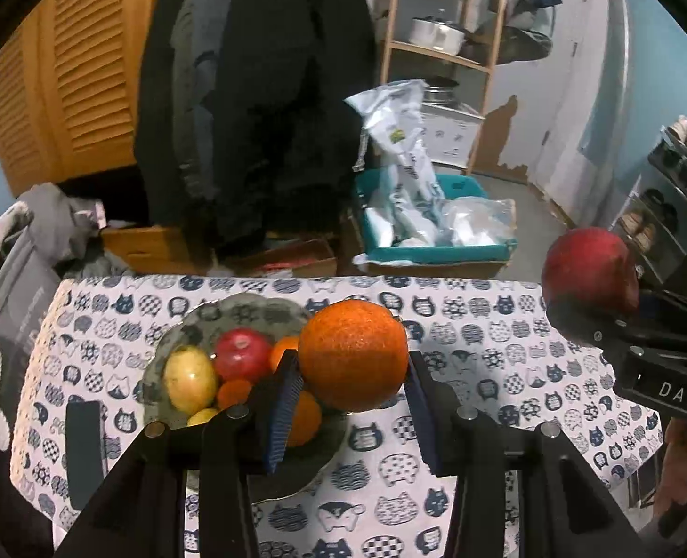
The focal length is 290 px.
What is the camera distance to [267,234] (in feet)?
2.79

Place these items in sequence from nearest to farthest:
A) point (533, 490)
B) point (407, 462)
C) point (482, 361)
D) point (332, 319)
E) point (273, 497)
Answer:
point (533, 490)
point (332, 319)
point (273, 497)
point (407, 462)
point (482, 361)

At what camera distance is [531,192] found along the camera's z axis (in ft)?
5.22

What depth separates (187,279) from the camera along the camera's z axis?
0.39 meters

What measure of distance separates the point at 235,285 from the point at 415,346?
26.1 cm

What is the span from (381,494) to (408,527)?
4.9 centimetres

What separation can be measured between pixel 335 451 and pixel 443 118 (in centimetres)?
73.7

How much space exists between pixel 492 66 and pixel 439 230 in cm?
49.6

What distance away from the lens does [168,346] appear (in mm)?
313

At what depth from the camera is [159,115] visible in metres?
0.39

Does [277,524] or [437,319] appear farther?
[437,319]

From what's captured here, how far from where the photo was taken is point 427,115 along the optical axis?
619 mm

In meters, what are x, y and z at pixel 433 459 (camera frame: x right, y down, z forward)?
(0.023, 0.047, 0.063)

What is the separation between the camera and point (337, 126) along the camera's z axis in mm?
498

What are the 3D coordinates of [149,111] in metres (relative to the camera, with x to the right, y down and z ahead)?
(-0.370, -0.318, 0.386)

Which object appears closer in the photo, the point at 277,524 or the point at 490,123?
the point at 277,524

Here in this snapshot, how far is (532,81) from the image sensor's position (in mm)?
1105

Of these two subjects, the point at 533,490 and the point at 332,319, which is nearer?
the point at 533,490

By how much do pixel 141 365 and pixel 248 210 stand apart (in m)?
0.34

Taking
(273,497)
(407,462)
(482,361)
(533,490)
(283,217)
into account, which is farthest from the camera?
(283,217)

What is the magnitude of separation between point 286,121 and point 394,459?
1.783 ft

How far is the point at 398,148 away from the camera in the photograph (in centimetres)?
47.5

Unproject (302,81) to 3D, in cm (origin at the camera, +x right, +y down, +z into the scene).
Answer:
(-7.4, -34.5, 41.7)
